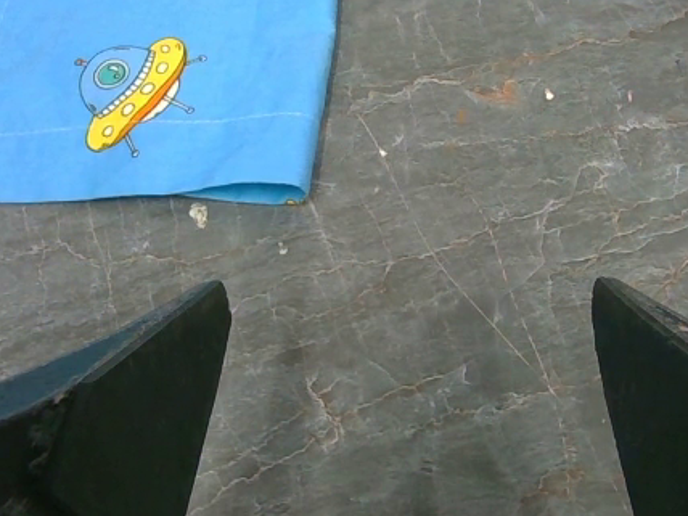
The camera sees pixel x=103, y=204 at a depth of 0.238 m.
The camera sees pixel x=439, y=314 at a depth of 0.208 m.
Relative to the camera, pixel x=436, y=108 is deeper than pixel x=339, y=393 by 0.043 m.
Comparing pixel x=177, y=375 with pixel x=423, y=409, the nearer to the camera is pixel x=177, y=375.
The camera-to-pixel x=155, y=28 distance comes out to 0.263 m.
